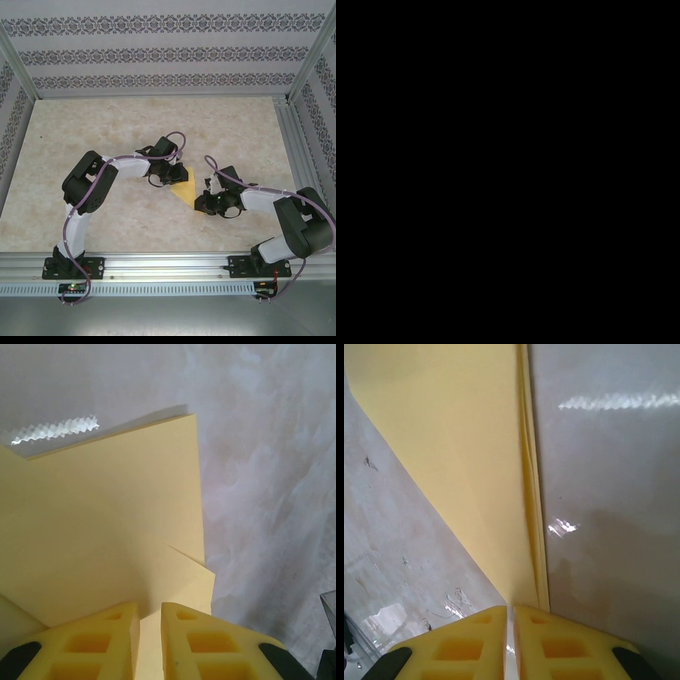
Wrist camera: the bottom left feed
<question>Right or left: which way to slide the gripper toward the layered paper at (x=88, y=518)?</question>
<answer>Relative to the gripper, the layered paper at (x=88, y=518) is on the left.</answer>
